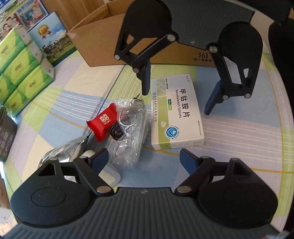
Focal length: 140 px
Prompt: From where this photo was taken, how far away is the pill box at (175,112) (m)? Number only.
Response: 0.191

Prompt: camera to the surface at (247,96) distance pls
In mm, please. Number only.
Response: 115

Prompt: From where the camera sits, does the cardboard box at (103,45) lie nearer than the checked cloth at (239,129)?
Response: No

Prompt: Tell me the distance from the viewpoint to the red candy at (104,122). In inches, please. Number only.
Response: 8.6

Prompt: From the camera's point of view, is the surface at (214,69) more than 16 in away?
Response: No

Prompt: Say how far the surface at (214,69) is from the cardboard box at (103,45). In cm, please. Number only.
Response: 24.7

